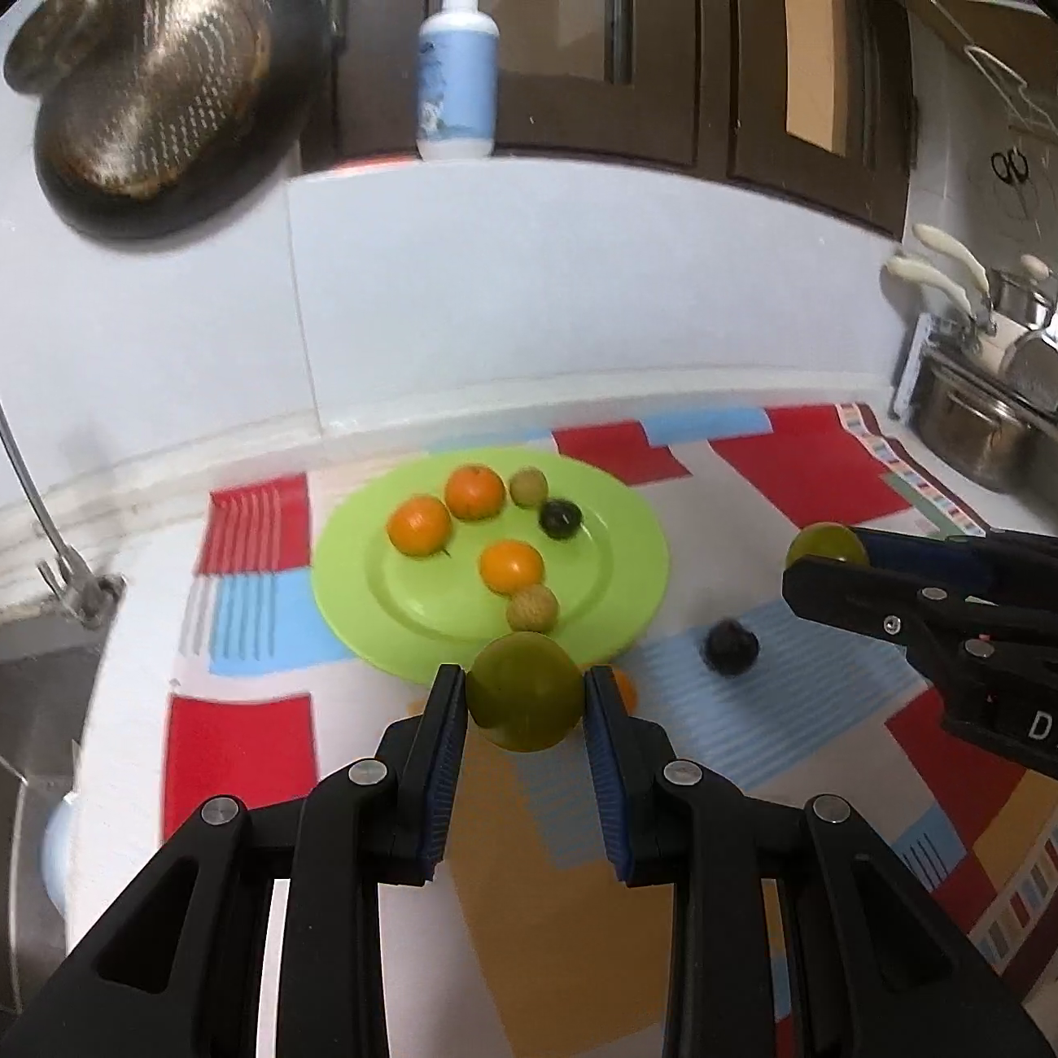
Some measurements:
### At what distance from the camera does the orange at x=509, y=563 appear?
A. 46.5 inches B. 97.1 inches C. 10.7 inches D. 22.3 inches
C.

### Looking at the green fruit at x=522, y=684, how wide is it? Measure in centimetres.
2.8 centimetres

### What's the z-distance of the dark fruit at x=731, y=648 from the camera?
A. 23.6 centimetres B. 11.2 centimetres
A.

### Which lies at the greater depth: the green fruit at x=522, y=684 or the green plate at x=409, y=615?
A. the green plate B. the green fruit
A.

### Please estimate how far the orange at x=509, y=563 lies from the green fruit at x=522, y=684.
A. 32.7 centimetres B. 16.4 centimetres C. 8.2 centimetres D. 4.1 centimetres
B.

